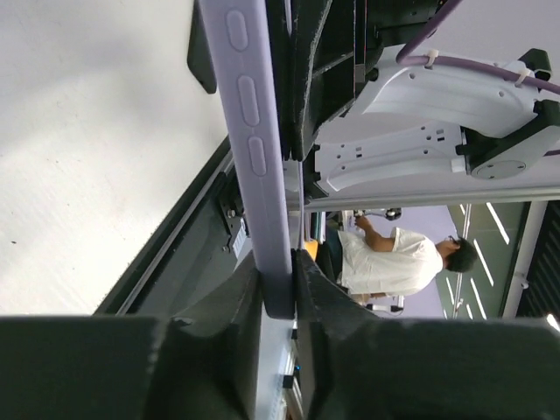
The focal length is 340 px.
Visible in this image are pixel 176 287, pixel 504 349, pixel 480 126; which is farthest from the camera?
pixel 176 287

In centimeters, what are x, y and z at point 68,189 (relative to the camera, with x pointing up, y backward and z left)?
(2.2, -26.1, 15.7)

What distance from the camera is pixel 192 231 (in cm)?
43.3

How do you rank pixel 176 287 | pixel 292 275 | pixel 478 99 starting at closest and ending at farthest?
pixel 292 275
pixel 478 99
pixel 176 287

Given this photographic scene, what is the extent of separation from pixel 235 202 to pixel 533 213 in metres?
3.809

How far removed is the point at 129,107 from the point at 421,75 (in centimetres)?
27.1

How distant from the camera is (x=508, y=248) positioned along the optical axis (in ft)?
12.508

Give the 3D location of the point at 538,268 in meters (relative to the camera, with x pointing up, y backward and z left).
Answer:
(-0.489, -3.317, -2.612)

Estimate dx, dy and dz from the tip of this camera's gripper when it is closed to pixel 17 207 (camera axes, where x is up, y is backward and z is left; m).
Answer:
(0.024, -0.074, 0.166)

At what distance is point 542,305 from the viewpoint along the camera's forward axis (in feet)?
10.702

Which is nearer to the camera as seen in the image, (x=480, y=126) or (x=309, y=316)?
(x=309, y=316)

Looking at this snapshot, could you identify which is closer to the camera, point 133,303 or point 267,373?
point 133,303

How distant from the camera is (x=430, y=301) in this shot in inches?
158.03

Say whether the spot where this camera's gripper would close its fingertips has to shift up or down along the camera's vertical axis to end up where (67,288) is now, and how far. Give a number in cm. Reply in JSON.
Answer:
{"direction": "down", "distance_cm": 3.5}

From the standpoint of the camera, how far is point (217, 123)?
51.7 cm

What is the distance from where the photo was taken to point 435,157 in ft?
1.392

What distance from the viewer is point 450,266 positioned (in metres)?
2.048

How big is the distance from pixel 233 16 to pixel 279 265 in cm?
7.4

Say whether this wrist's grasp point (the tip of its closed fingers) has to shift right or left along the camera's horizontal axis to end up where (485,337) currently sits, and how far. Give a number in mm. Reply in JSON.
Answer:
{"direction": "right", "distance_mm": 22}

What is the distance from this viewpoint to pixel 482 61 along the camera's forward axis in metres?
0.307

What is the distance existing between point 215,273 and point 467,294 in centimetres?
453.1

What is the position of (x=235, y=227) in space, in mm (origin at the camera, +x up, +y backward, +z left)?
(-14, -548, 63)

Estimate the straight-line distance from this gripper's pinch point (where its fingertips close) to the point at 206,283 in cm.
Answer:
32.5

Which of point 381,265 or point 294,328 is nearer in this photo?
point 294,328

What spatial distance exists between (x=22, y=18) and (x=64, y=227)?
0.144 m

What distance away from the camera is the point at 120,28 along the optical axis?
0.317m

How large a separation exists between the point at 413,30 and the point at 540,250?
3.986 metres
